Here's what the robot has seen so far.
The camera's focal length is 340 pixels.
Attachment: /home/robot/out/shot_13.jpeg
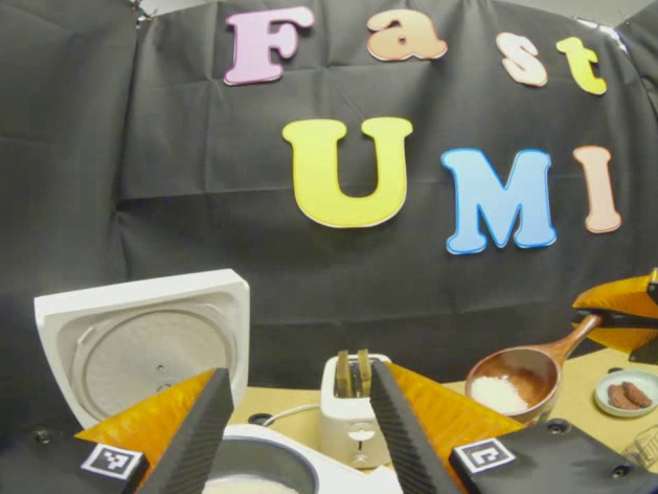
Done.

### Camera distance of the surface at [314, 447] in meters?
0.556

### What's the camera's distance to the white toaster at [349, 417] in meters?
0.460

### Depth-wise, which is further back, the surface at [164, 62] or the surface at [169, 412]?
surface at [164, 62]

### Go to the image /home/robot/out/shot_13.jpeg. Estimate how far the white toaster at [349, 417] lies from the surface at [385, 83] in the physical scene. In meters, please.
0.935

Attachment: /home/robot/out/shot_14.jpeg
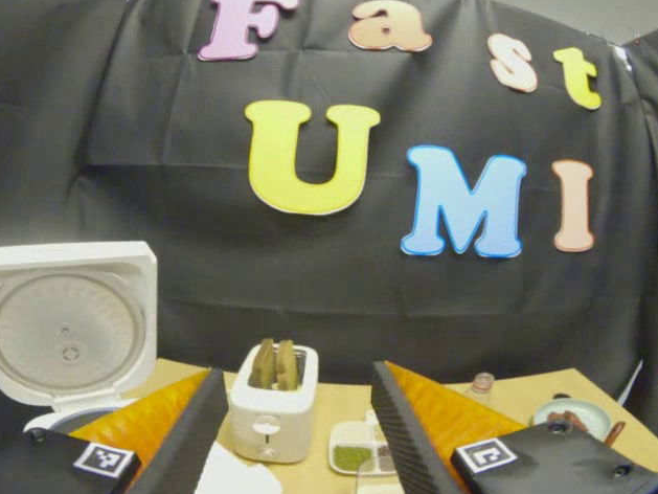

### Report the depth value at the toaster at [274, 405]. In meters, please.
0.452

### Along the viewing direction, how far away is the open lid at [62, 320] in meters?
0.290

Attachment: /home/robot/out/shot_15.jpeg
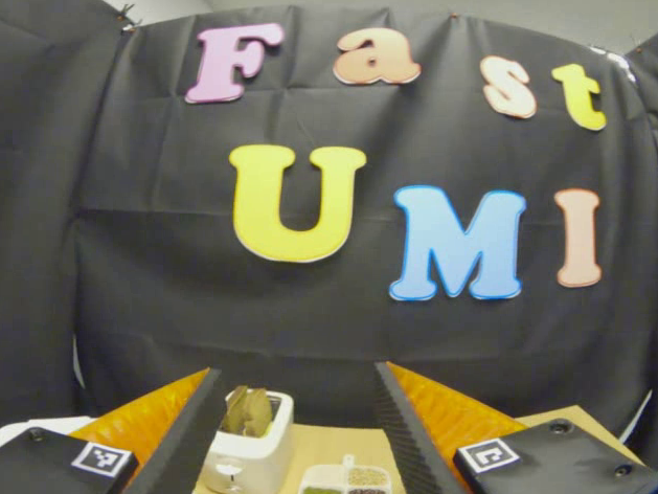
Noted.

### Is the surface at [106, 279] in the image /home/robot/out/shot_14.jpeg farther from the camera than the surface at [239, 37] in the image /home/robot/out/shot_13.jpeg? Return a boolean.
false

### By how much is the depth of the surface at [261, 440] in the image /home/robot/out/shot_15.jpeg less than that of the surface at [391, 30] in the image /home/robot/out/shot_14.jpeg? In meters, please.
0.342

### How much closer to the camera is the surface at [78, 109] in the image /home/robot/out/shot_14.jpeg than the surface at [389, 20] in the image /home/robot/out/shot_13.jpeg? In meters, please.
0.129

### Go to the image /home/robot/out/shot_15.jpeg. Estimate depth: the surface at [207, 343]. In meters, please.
0.830

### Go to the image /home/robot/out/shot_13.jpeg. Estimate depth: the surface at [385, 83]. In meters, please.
0.851

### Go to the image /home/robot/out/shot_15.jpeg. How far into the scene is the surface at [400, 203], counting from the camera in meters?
0.818

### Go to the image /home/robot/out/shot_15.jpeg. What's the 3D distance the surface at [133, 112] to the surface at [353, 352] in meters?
1.042

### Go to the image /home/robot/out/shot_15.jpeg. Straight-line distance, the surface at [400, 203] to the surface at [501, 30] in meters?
0.817

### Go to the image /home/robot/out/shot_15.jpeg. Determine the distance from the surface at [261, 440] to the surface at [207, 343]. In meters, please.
0.443

